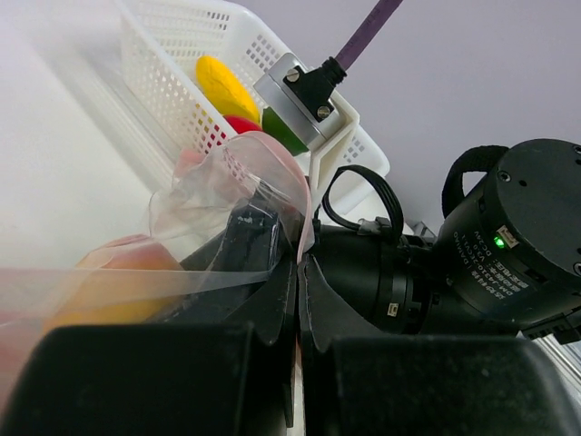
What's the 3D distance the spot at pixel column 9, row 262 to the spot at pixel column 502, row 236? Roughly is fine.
Around 32 cm.

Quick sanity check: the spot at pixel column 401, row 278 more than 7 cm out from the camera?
Yes.

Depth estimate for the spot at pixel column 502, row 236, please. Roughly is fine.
Around 12 cm.

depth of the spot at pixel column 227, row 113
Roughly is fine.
Around 49 cm.

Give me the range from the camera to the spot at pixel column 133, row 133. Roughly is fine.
Around 41 cm.

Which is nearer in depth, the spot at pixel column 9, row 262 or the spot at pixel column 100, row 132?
The spot at pixel column 9, row 262.

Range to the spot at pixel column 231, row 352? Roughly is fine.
Around 3 cm.

